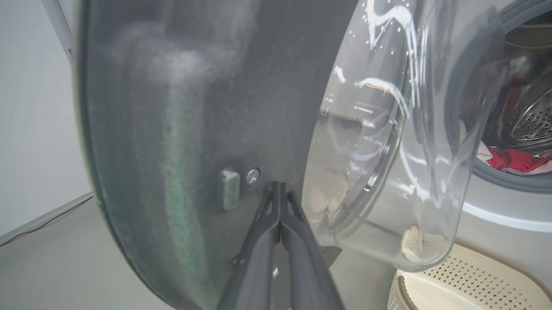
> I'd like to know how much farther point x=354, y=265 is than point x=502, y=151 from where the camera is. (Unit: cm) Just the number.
16.8
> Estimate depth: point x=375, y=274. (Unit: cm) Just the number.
53.7
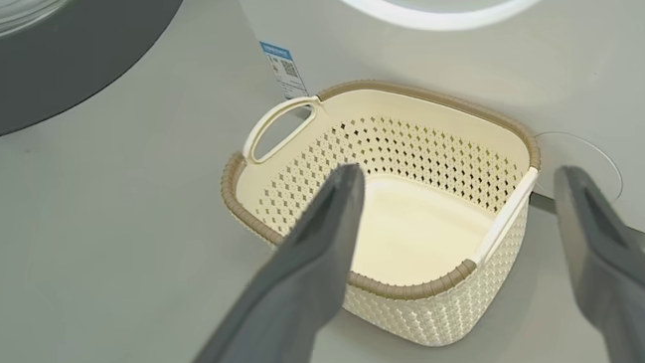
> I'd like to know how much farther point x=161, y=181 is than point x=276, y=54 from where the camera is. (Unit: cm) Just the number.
10.9
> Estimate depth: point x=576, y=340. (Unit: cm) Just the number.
43.6
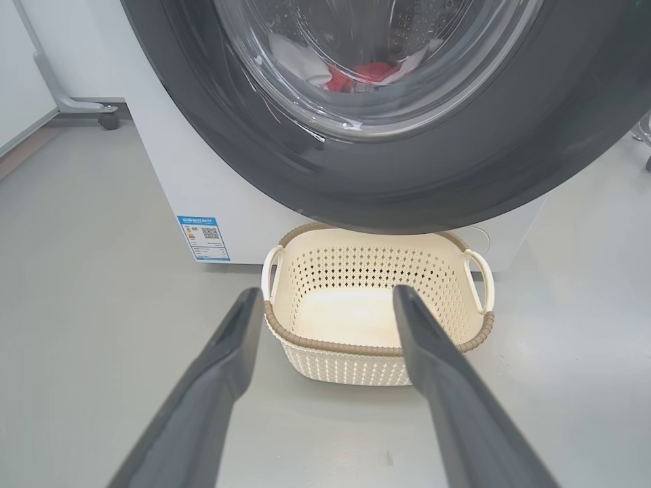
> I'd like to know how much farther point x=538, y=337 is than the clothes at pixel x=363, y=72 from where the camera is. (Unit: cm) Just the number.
10.8
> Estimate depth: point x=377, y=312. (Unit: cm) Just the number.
55.5
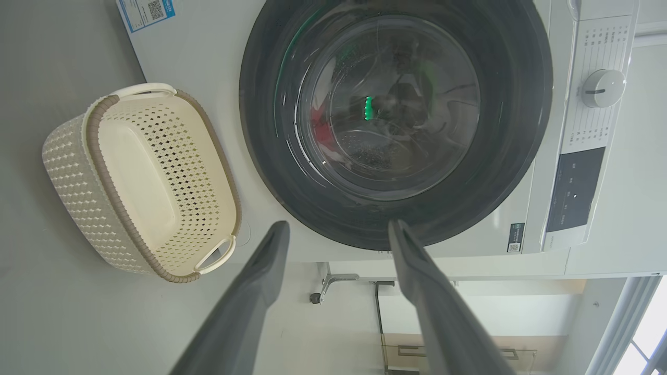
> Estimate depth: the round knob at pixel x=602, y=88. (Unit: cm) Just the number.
34.0
